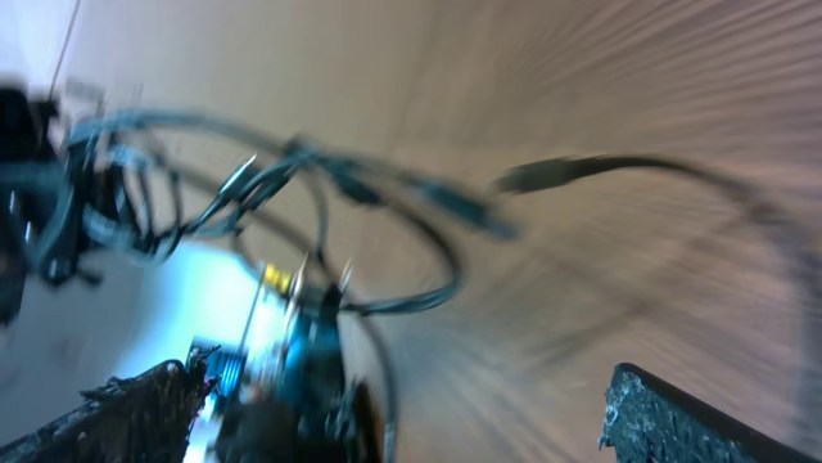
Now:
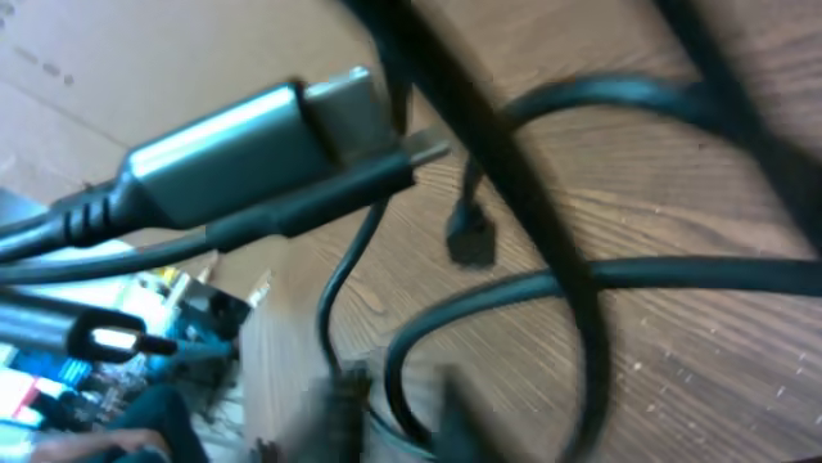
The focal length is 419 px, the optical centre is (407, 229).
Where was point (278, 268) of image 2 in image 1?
[347, 255]
